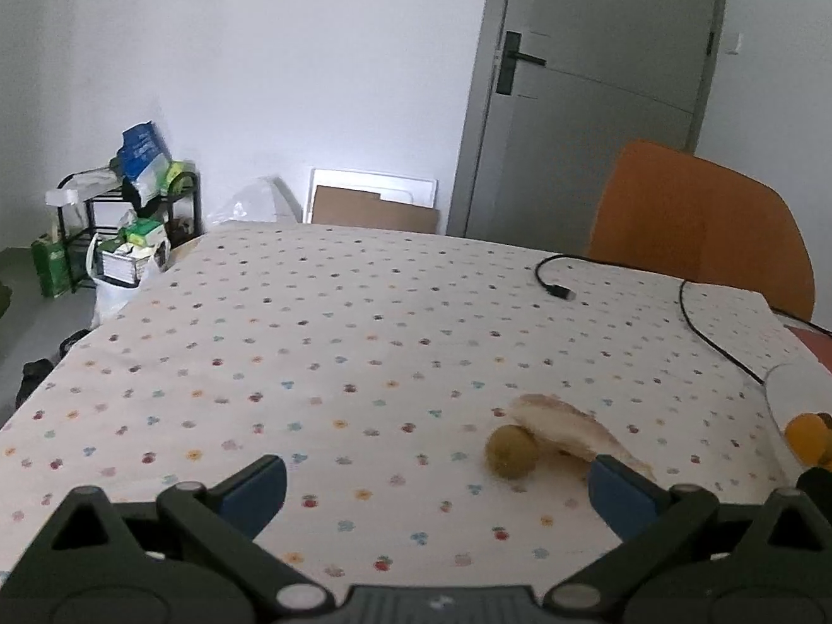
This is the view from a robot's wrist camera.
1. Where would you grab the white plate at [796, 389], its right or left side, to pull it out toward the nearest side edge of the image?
right
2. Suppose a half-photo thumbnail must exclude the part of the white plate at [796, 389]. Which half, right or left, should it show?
left
